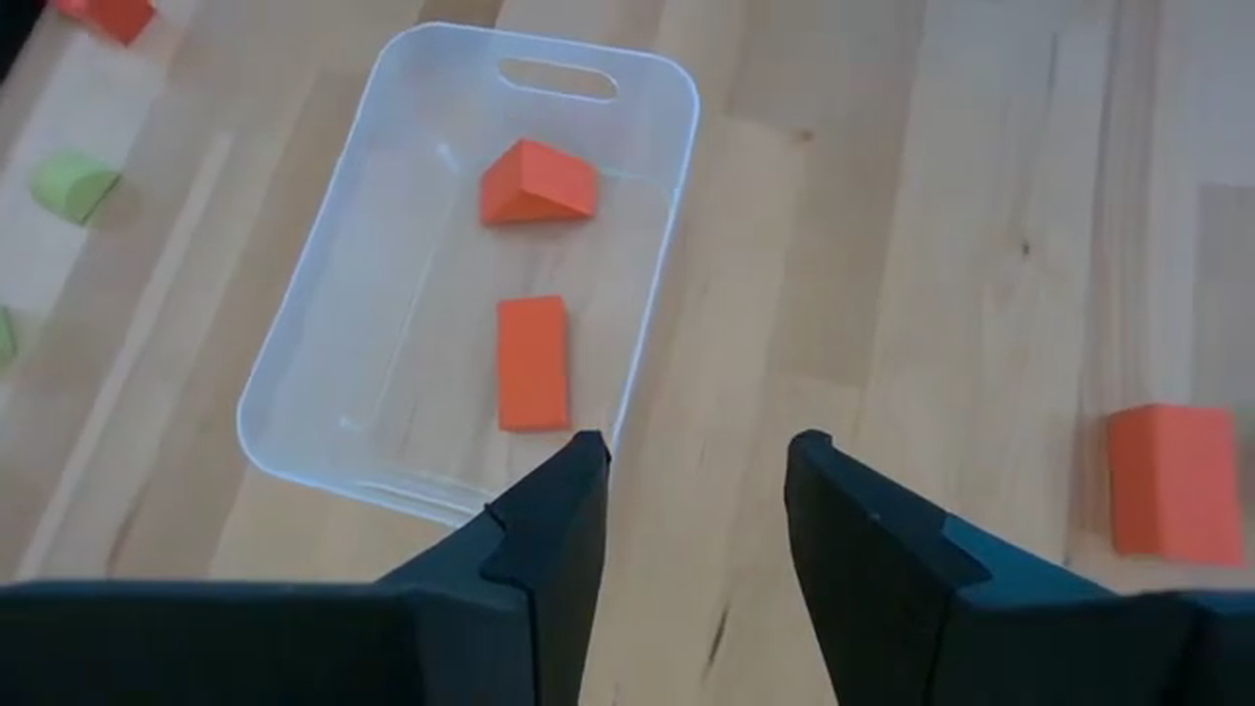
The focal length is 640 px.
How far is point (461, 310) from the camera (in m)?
0.32
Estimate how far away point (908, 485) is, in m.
0.29
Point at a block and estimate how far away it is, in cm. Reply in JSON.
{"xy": [1169, 440], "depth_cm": 25.7}
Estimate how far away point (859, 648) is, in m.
0.07
